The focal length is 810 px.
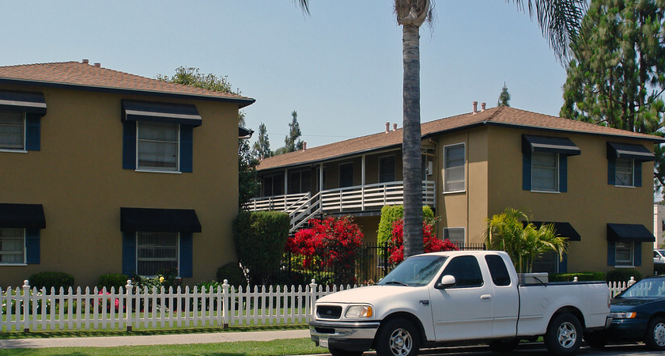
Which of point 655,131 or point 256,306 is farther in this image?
point 655,131

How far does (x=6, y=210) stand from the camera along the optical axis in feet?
67.9

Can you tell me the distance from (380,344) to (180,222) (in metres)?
11.3

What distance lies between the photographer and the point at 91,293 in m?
21.5

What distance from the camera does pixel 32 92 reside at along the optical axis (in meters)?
21.3

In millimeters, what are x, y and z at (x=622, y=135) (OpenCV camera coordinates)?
(10650, -1557, 29778)

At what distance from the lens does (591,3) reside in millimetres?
41257

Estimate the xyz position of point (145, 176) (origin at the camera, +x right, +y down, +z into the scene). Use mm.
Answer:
(-5218, -57, 22536)

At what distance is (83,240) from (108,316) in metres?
3.98

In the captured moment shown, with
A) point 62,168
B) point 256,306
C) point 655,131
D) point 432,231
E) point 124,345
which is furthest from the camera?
point 655,131

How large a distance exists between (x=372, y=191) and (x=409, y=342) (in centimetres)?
1934

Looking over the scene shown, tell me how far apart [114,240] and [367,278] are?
787 centimetres

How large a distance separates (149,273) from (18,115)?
18.1 ft

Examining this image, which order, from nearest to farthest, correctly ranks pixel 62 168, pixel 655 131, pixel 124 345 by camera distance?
pixel 124 345, pixel 62 168, pixel 655 131

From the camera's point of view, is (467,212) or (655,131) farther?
(655,131)

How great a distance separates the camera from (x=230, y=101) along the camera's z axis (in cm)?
2358

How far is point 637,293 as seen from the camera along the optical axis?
1626cm

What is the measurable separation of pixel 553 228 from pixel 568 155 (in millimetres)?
2973

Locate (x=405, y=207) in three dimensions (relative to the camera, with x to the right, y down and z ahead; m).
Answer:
(1.45, 0.59, 16.13)

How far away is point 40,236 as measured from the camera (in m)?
21.2

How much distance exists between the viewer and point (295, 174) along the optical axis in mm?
41017

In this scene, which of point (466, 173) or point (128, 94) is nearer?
point (128, 94)

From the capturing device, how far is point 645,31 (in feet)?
129
